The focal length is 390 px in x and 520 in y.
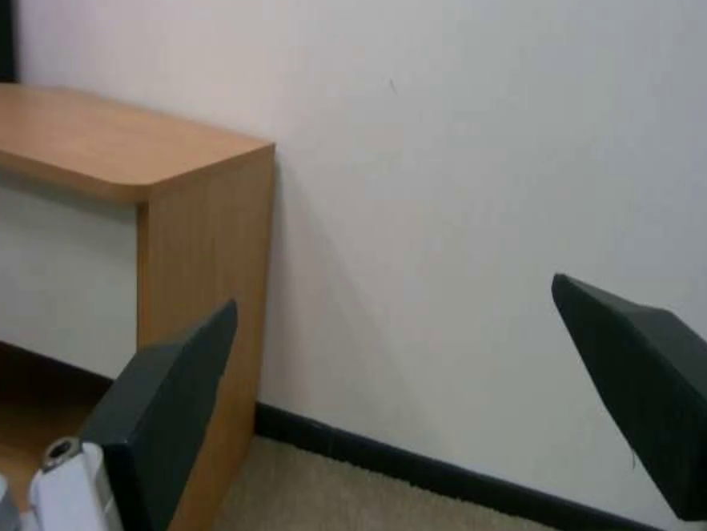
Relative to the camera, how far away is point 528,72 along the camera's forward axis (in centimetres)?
56.5

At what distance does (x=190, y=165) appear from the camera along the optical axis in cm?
43.4

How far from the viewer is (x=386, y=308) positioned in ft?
2.27

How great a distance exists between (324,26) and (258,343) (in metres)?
0.43

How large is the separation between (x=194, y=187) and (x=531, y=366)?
57.2 cm

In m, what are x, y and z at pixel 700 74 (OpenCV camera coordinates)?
(0.488, -0.202, 0.523)

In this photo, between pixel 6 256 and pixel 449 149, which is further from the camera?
pixel 449 149

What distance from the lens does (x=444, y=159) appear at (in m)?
0.61

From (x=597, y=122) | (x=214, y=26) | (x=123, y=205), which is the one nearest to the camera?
(x=123, y=205)

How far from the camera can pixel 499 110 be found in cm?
58.4

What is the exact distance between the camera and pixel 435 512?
28.15 inches

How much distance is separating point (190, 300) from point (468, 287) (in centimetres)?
43.2

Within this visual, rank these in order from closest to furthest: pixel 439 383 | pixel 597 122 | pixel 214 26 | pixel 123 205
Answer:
pixel 123 205
pixel 597 122
pixel 214 26
pixel 439 383

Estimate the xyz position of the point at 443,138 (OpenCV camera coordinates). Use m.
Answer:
(0.143, -0.151, 0.608)

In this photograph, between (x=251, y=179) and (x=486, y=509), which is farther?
(x=486, y=509)

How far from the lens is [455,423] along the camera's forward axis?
0.72 meters

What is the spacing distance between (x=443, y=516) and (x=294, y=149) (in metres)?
0.56

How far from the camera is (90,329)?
1.305 ft

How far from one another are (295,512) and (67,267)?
47.2 cm

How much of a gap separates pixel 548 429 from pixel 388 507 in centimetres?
30.7

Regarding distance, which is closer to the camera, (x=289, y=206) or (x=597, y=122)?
(x=597, y=122)

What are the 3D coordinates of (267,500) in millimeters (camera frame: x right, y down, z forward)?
(-151, 309, 690)

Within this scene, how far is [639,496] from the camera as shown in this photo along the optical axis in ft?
2.25
